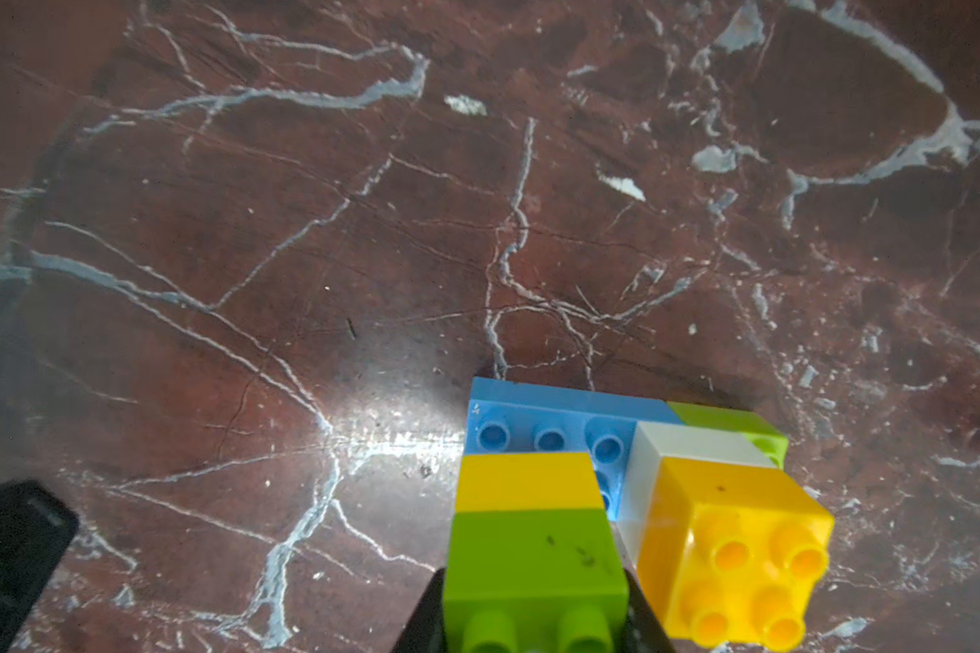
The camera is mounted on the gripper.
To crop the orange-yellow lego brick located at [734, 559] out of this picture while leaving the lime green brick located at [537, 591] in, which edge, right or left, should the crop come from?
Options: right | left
right
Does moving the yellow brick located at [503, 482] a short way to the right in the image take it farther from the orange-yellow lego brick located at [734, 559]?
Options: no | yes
no
